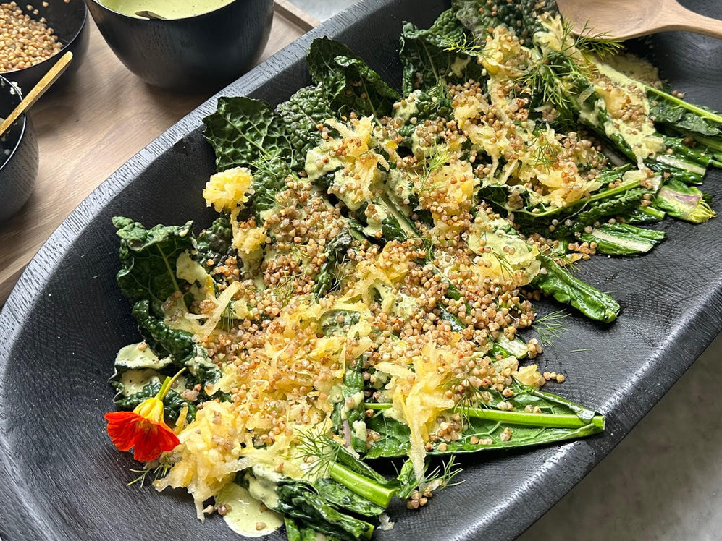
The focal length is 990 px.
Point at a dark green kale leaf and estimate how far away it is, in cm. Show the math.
Pixel: (499, 425)
Edges: (373, 442), (601, 414)
Size in pixels = sqrt((601 - 373)^2 + (442 - 414)^2) = 230 px
Actual size ≈ 11.7 cm
Depth = focal length * actual size / size in pixels = 990 * 11.7 / 230 = 50.4 cm
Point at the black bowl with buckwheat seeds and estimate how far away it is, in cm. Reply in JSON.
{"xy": [15, 27], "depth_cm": 66.6}
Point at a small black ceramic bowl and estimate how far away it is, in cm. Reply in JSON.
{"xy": [177, 37], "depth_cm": 59.7}
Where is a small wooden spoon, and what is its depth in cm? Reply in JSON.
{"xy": [8, 124], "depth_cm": 58.5}
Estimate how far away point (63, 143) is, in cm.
64.5
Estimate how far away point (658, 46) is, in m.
0.66
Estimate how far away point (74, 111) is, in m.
0.66
